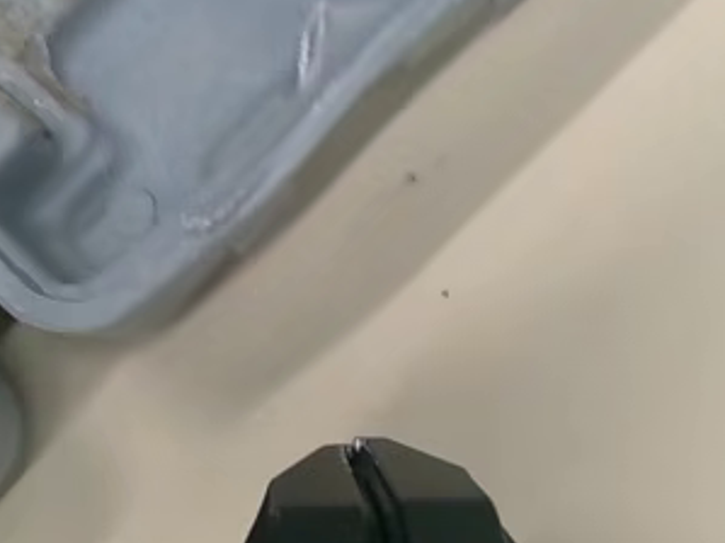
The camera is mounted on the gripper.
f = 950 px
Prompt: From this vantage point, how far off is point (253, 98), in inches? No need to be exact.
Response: I'd estimate 6 inches.

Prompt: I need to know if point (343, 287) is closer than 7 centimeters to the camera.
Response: Nope

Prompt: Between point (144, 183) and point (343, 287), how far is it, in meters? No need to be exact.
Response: It comes to 0.03 meters.

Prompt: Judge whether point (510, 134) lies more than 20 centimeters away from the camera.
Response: Nope

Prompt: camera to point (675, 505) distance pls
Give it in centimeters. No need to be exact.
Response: Looks like 13 centimeters.

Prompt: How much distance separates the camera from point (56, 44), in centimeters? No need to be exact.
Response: 15 centimeters.

